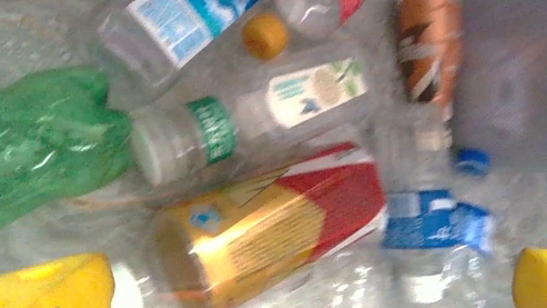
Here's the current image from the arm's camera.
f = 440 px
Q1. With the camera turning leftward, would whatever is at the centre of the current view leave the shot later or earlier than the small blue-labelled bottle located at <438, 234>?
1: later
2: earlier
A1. 1

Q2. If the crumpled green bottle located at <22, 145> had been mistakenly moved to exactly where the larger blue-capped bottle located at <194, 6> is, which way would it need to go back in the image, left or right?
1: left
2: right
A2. 1

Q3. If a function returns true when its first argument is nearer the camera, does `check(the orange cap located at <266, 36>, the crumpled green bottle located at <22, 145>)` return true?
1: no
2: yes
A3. 1

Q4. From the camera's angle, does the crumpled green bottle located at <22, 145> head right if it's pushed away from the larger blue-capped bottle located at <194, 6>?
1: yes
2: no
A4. 2

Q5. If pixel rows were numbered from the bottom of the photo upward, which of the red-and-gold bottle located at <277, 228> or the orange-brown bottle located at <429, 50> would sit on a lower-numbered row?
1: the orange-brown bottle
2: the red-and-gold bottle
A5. 2

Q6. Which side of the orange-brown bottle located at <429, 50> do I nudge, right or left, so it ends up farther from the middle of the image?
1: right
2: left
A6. 2

